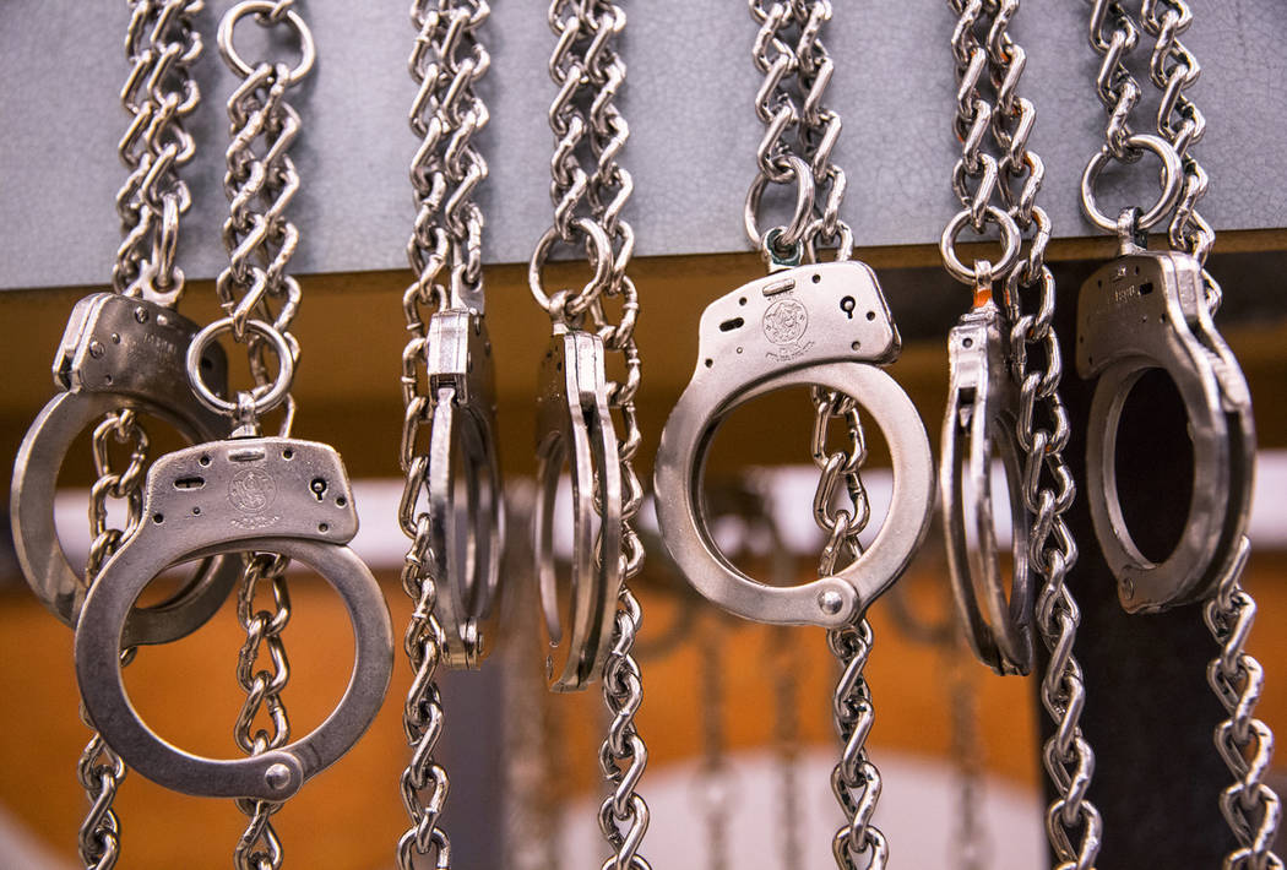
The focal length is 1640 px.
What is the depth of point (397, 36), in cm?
48.9
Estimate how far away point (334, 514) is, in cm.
42.3
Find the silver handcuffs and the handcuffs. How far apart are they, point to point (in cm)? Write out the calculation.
Silver handcuffs: pixel (975, 493), depth: about 39.3 cm
Handcuffs: pixel (234, 522), depth: about 42.0 cm
Offset across the image: about 18.4 cm
Depth offset = 42.0 - 39.3 = 2.7 cm
Total distance = sqrt(offset across the image^2 + depth offset^2) = sqrt(18.4^2 + 2.7^2) = 18.6 cm
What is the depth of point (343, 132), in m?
0.483
